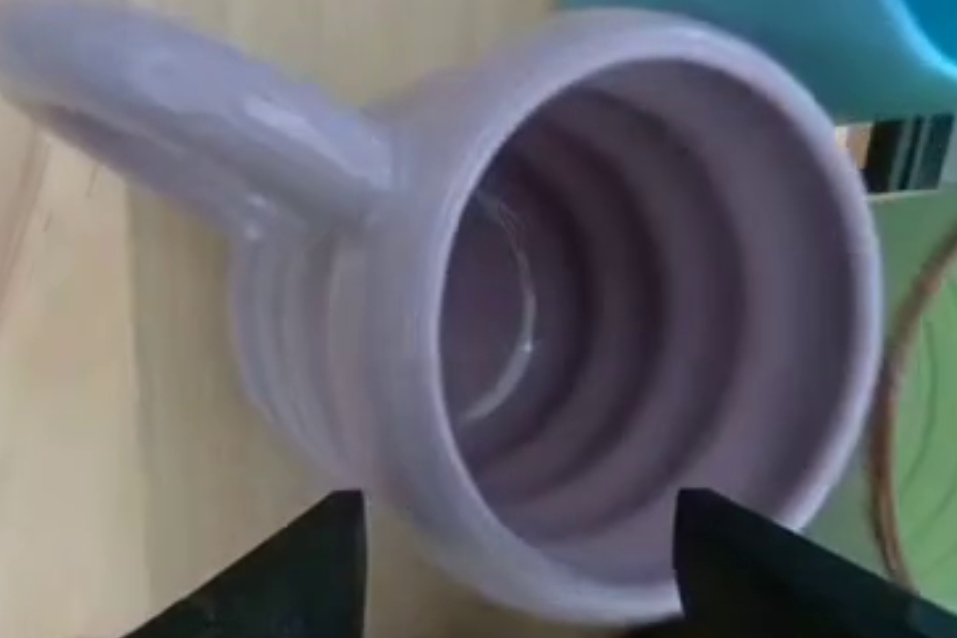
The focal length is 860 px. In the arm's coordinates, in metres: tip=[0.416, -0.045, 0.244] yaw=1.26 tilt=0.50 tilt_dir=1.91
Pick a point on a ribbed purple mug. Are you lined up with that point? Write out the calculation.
Ribbed purple mug: pixel (641, 317)
Spot straight below the gripper: (504, 505)
Offset right in the picture: about 0.047 m
Offset up in the picture: about 0.026 m
Picture right, in the arm's axes = (cos(yaw), sin(yaw)) = (cos(1.26), sin(1.26)) = (0.306, 0.952)
Picture up, in the arm's axes = (-sin(yaw), cos(yaw)) = (-0.952, 0.306)
Move = offset right * picture right + offset up * picture up = 0.047 * (0.306, 0.952) + 0.026 * (-0.952, 0.306) = (-0.010, 0.053) m
Goal = tip + move = (0.416, -0.045) + (-0.010, 0.053) = (0.406, 0.008) m
Distance to move = sqrt((-0.010)^2 + 0.053^2) = 0.054 m
Lined up (within 0.02 m)? 0.054 >= 0.02, so no
